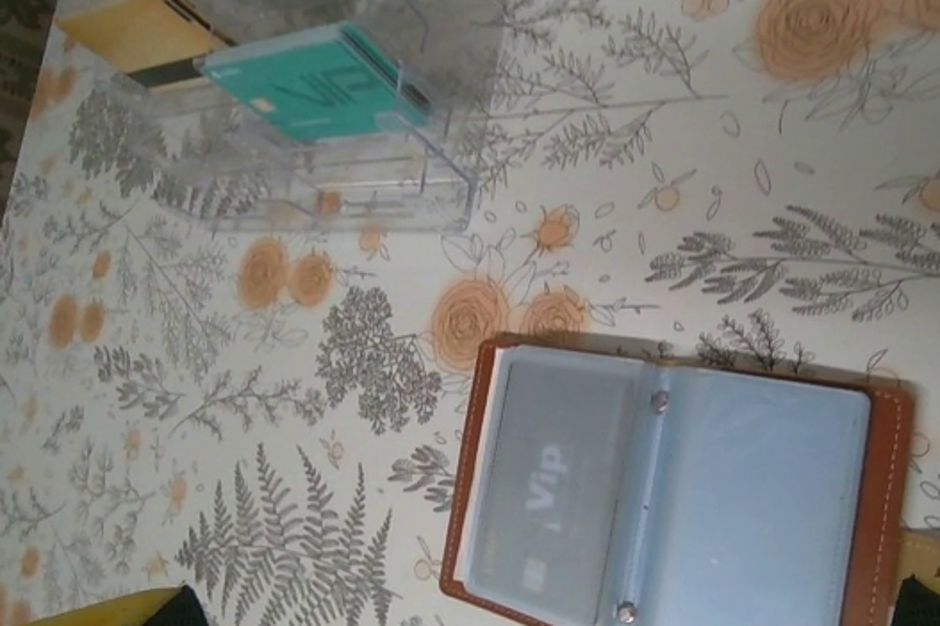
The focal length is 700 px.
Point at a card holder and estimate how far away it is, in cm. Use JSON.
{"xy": [691, 521], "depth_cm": 22.5}
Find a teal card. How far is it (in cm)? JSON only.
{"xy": [321, 84], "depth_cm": 28.2}
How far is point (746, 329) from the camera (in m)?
0.235
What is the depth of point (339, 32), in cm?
25.1
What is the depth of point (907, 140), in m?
0.217
